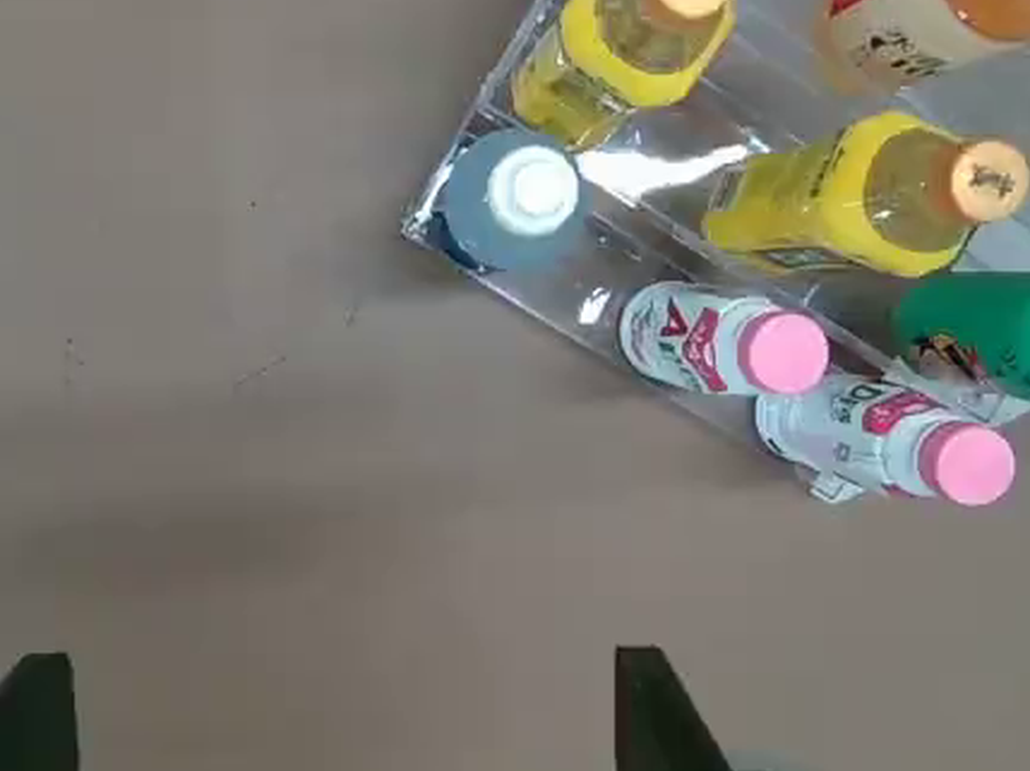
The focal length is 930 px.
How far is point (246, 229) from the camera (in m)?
0.62
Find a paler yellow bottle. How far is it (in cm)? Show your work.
Position in the image: (889, 195)
Endpoints: (864, 266), (870, 117)
Apparent size = √((870 - 864)² + (266 - 117)²) = 149 px
Real size ≈ 6.1 cm
Distance from the camera = focal length × real size / apparent size = 930 × 6.1 / 149 = 38.1 cm
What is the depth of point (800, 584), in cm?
65.0
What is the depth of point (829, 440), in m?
0.53
